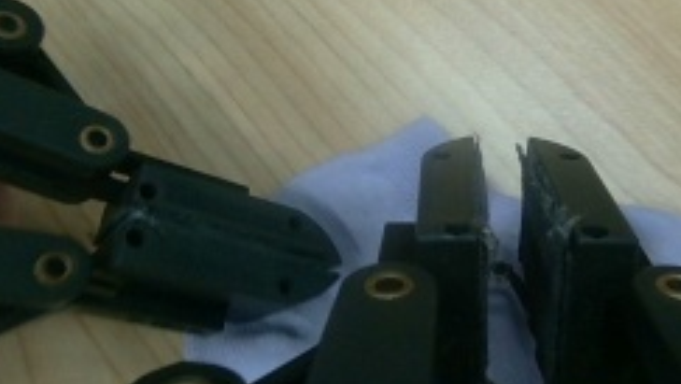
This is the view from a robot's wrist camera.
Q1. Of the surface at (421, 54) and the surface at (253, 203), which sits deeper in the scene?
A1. For the surface at (421, 54) versus the surface at (253, 203), the deeper object is the surface at (421, 54).

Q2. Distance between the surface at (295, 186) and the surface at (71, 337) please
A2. The surface at (295, 186) and the surface at (71, 337) are 5.8 centimetres apart.

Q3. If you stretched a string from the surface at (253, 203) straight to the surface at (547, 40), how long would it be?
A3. The surface at (253, 203) and the surface at (547, 40) are 8.6 centimetres apart.

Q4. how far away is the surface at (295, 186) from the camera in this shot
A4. Along the camera's viewing axis, the surface at (295, 186) is 13.7 centimetres out.

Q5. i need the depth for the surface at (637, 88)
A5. The picture puts the surface at (637, 88) at a depth of 13.8 centimetres.

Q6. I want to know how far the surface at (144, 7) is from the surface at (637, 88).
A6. distance from the surface at (144, 7) to the surface at (637, 88) is roughly 13.2 centimetres

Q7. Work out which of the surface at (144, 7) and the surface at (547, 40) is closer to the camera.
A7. For the surface at (144, 7) versus the surface at (547, 40), closer to the camera is the surface at (547, 40).

